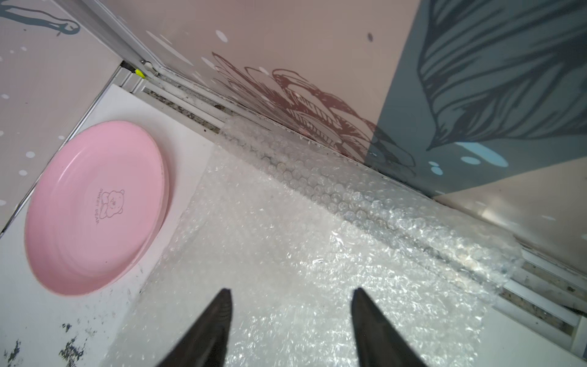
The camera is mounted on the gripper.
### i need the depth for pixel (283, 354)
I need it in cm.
19

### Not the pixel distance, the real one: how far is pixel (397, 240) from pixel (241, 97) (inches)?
10

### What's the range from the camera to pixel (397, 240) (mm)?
196

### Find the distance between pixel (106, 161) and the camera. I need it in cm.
28

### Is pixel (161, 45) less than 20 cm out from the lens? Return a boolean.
false

